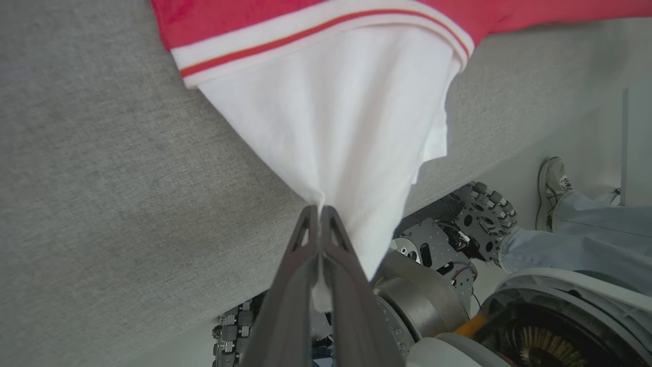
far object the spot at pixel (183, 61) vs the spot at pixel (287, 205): The spot at pixel (287, 205)
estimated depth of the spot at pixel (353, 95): 4.7 inches
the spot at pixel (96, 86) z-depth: 4.2 inches
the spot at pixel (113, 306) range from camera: 5.0 inches
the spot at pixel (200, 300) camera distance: 5.8 inches
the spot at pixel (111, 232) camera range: 4.7 inches
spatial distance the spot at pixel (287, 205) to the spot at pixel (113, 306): 4.2 inches
